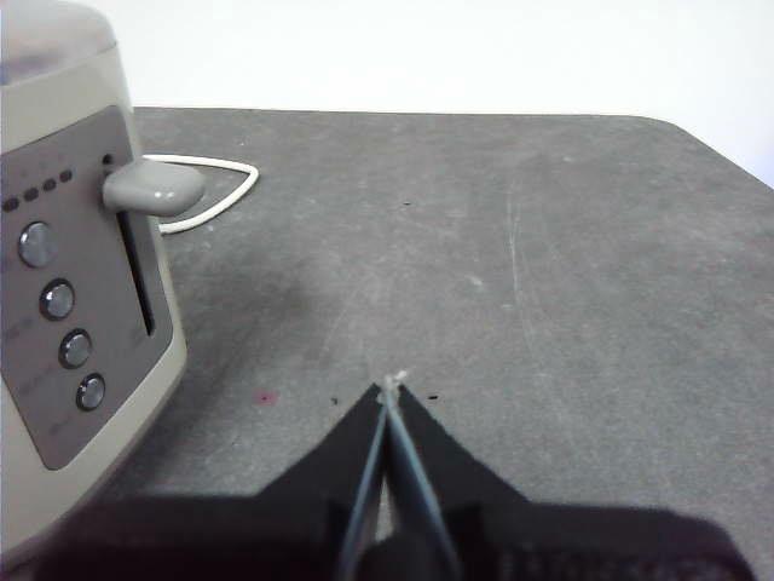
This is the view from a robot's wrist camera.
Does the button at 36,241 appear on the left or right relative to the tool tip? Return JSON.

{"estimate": "left"}

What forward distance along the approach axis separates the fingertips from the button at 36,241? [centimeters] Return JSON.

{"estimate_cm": 5}

